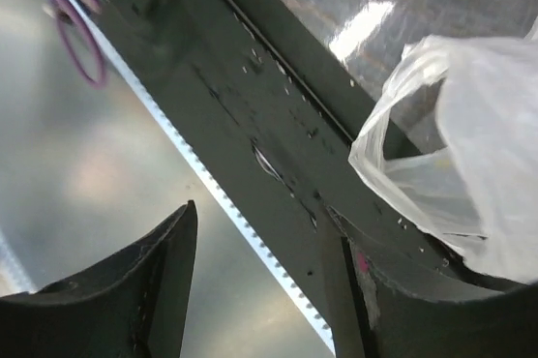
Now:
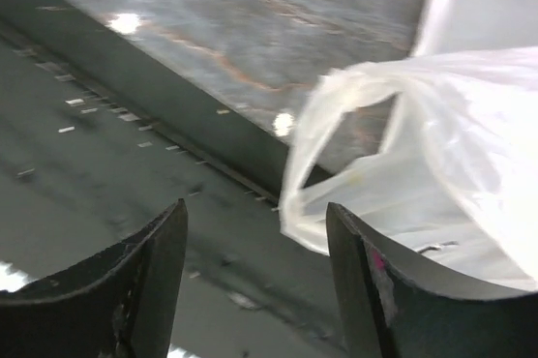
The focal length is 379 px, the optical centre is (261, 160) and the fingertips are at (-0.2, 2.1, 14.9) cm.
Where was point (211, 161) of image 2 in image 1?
[331, 115]
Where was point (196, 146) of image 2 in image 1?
[322, 102]
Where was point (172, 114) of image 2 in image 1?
[313, 75]
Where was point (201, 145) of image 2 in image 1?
[326, 102]
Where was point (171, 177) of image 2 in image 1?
[299, 119]
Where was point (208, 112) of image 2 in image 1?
[337, 79]
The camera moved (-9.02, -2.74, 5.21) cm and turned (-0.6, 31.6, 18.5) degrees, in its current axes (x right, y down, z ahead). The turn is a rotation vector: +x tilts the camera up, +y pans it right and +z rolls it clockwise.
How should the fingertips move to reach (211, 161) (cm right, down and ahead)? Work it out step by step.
In image 1: (331, 115)
Lens distortion: small
Corrected for the turn = (331, 115) rotated by (0.6, -31.6, -18.5) degrees = (98, 123)
Shift in x = 98 - 211 = -113 px
Pixels from centre = 98 - 261 = -163 px
Depth = (focal length × move right - pixels from centre × move ahead) / shift = (379 × (-9.02) - (-163) × 5.21) / (-113) = (-3418.58 - (-849.23)) / (-113) = -2569.35 / (-113) = 22.7 cm
Right of the camera = (x - centre x) × depth / focal length = (211 - 261) × 22.7 / 379 = -3.0 cm
Down from the camera = (y - centre y) × depth / focal length = (161 - 160) × 22.7 / 379 = 0.1 cm
Offset = (right, down, depth) - fingertips = (-3.0, 0.1, 22.7) - (-0.2, 2.1, 14.9) = (-2.8, -2.0, 7.8) cm
Would the fingertips close on that exact spot? no
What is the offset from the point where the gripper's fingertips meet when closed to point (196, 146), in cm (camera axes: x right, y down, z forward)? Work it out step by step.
In image 1: (322, 102)
Lens distortion: small
Corrected for the turn = (322, 102) rotated by (0.6, -31.6, -18.5) degrees = (83, 111)
Shift in x = 83 - 196 = -113 px
Pixels from centre = 83 - 261 = -178 px
Depth = (focal length × move right - pixels from centre × move ahead) / shift = (379 × (-9.02) - (-178) × 5.21) / (-113) = (-3418.58 - (-927.38)) / (-113) = -2491.2 / (-113) = 22.0 cm
Right of the camera = (x - centre x) × depth / focal length = (196 - 261) × 22.0 / 379 = -3.8 cm
Down from the camera = (y - centre y) × depth / focal length = (146 - 160) × 22.0 / 379 = -0.8 cm
Offset = (right, down, depth) - fingertips = (-3.8, -0.8, 22.0) - (-0.2, 2.1, 14.9) = (-3.6, -2.9, 7.1) cm
Would the fingertips close on that exact spot? no
